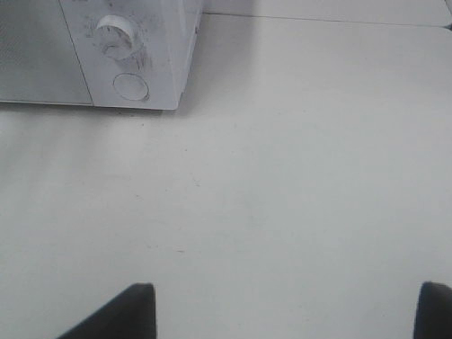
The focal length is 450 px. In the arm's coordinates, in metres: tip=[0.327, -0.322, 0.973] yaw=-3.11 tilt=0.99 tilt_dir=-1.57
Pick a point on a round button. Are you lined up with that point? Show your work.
Round button: at (130, 85)
Where the gripper would land if lowered vertically: below the image
Offset right in the image ≈ -0.148 m
Offset up in the image ≈ 0.335 m
Image right, in the arm's axes = (cos(yaw), sin(yaw)) = (cos(-3.11), sin(-3.11)) = (-1.000, -0.032)
Image up, in the arm's axes = (-sin(yaw), cos(yaw)) = (0.032, -1.000)
Move = offset right × image right + offset up × image up = -0.148 × (-1.000, -0.032) + 0.335 × (0.032, -1.000) = (0.159, -0.330) m
Goal = tip + move = (0.327, -0.322) + (0.159, -0.330) = (0.486, -0.652) m
Distance to move = √(0.159² + (-0.330)²) = 0.366 m
Lined up (within 0.02 m)? 0.366 ≥ 0.02, so no
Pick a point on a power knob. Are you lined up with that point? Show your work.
Power knob: at (117, 31)
Where the gripper would land if lowered vertically: below the image
Offset right in the image ≈ -0.144 m
Offset up in the image ≈ 0.323 m
Image right, in the arm's axes = (cos(yaw), sin(yaw)) = (cos(-3.11), sin(-3.11)) = (-1.000, -0.032)
Image up, in the arm's axes = (-sin(yaw), cos(yaw)) = (0.032, -1.000)
Move = offset right × image right + offset up × image up = -0.144 × (-1.000, -0.032) + 0.323 × (0.032, -1.000) = (0.154, -0.318) m
Goal = tip + move = (0.327, -0.322) + (0.154, -0.318) = (0.481, -0.640) m
Distance to move = √(0.154² + (-0.318)²) = 0.353 m
Lined up (within 0.02 m)? 0.353 ≥ 0.02, so no
